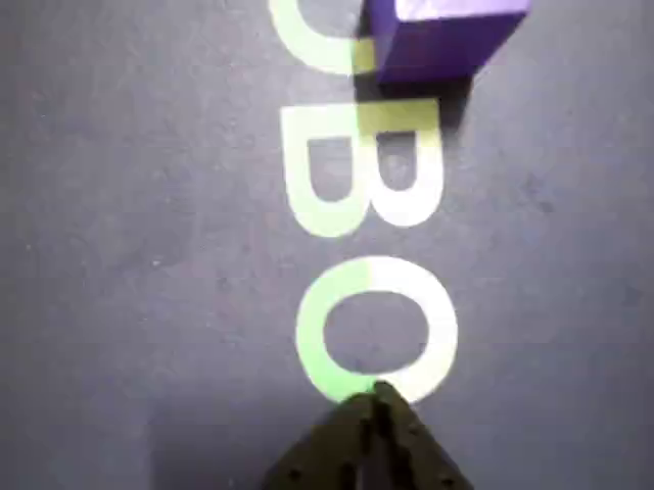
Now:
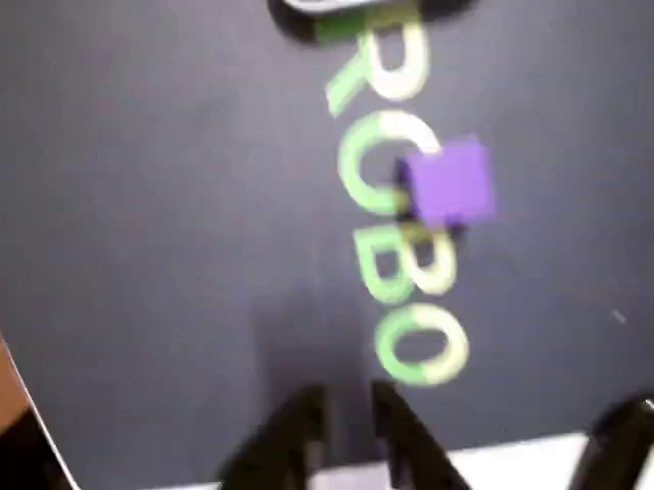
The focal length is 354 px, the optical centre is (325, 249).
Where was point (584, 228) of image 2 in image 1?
out of view
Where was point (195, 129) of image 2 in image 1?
out of view
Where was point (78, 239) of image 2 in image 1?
out of view
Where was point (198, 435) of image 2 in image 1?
out of view
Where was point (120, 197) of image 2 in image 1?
out of view
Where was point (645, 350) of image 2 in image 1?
out of view
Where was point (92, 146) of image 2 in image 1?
out of view
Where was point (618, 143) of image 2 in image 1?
out of view
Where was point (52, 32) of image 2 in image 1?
out of view
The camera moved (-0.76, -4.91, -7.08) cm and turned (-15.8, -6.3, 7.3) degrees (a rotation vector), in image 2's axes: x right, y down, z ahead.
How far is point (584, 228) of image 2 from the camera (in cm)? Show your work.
Match in image 1: out of view, so can't triangulate
Estimated depth ≈ 14.2 cm
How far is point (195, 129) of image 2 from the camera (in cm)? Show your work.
Match in image 1: out of view, so can't triangulate
Estimated depth ≈ 13.5 cm
